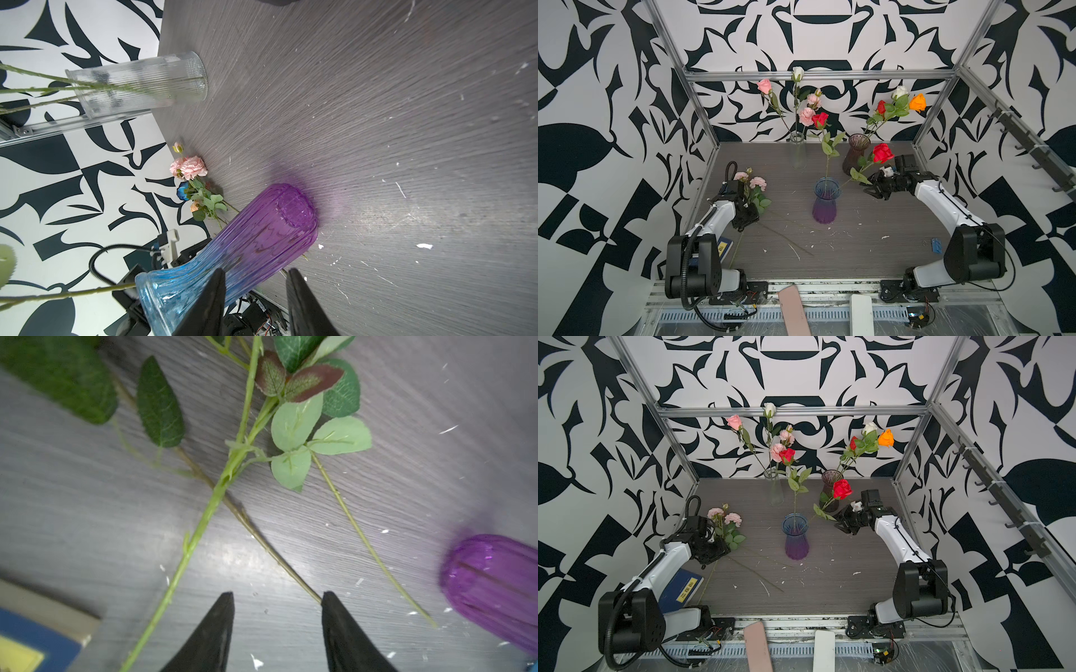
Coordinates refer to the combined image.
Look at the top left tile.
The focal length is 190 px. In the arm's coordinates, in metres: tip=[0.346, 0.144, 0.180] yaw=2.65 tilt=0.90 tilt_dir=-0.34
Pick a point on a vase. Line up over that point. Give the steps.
Vase: pixel (262, 232)
Spot straight below the gripper: (387, 162)
Error right in the image ≈ -0.080 m
Error up in the image ≈ -0.103 m
Image right, in the arm's axes = (cos(yaw), sin(yaw)) = (cos(2.65), sin(2.65)) = (-0.882, 0.472)
Image up, in the arm's axes = (-sin(yaw), cos(yaw)) = (-0.472, -0.882)
Move = error right × image right + error up × image up = -0.080 × (-0.882, 0.472) + (-0.103) × (-0.472, -0.882) = (0.119, 0.053) m
New position = tip + move = (0.346, 0.144) + (0.119, 0.053) = (0.465, 0.197) m
Distance to move = √(0.119² + 0.053²) = 0.130 m
Lined up already (within 0.02 m)? 0.130 ≥ 0.02, so no
